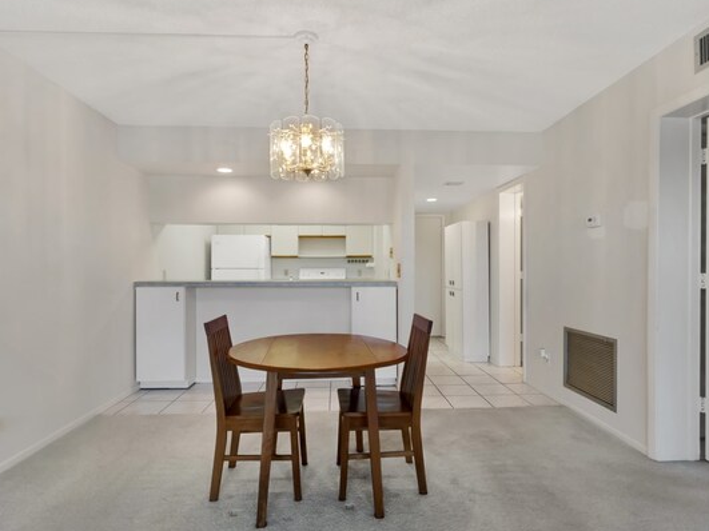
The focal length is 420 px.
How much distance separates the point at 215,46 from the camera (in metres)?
2.36

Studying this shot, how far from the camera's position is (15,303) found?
250 cm

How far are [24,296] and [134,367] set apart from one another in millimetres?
1543

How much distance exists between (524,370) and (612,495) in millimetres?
2119

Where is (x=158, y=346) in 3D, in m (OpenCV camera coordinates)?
(-1.82, 0.75, 3.90)

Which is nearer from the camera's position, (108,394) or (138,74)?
(138,74)

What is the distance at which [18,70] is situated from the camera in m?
2.55

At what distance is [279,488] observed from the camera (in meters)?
2.20

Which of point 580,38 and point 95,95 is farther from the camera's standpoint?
point 95,95

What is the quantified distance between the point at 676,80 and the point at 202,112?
3219 millimetres

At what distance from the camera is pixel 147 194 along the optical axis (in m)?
4.28

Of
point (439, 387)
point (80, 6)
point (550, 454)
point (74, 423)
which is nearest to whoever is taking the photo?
point (80, 6)

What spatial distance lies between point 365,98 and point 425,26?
95 cm

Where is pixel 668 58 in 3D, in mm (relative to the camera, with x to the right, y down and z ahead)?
(1802, -1192, 2346)

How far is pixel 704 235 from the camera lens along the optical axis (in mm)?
2439

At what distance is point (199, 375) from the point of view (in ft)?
13.7

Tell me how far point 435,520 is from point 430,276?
16.9ft

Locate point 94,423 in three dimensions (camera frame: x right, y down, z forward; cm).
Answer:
(-193, 118, 314)

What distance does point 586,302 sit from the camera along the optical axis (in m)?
3.11

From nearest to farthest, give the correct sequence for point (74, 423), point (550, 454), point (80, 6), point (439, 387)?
point (80, 6) → point (550, 454) → point (74, 423) → point (439, 387)

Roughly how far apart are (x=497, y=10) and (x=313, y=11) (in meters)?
0.90

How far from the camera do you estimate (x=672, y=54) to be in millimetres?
2314
